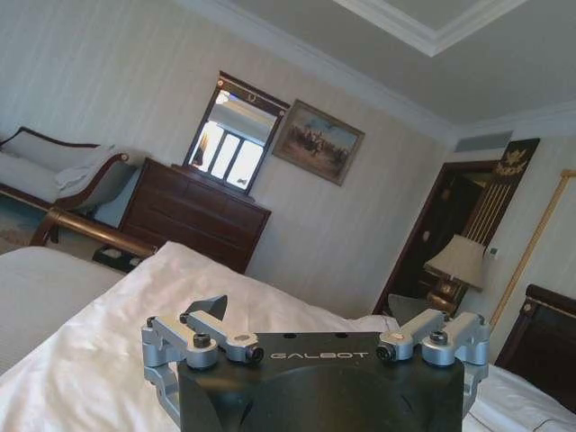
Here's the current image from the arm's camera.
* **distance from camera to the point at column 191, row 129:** 342.4 centimeters
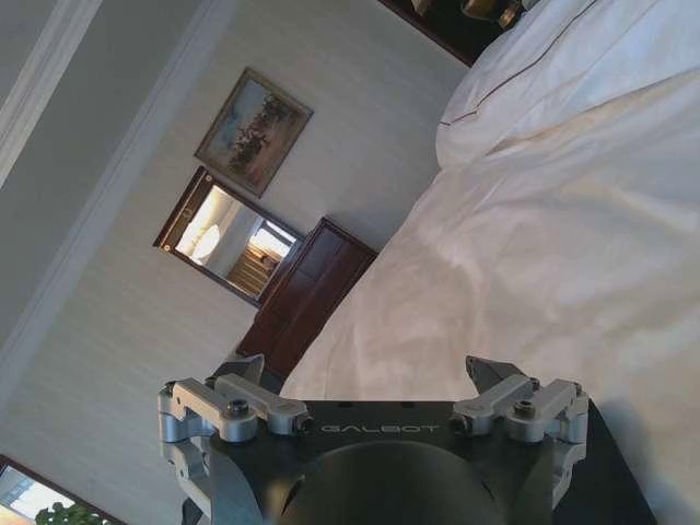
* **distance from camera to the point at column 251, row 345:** 308.1 centimeters
